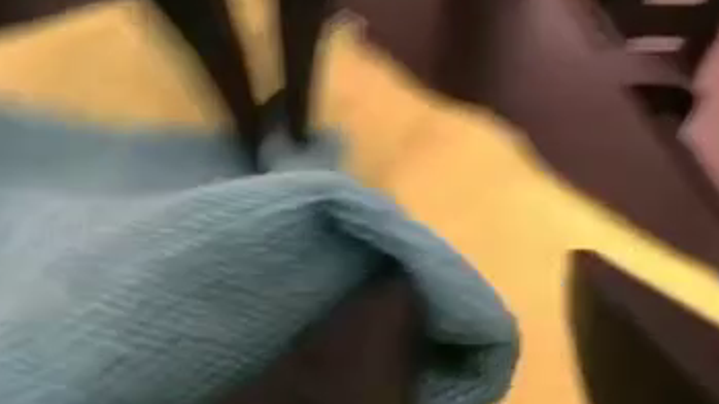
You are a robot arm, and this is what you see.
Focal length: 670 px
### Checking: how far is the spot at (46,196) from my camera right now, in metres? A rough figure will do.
The spot at (46,196) sits about 0.20 metres away.

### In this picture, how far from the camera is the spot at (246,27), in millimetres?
The depth is 207 millimetres.

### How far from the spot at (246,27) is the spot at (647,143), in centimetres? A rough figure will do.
They're about 15 centimetres apart.

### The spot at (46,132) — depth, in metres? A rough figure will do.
I'd estimate 0.22 metres.

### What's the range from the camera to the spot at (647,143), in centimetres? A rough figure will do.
It's 25 centimetres away.

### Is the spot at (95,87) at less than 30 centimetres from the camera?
Yes

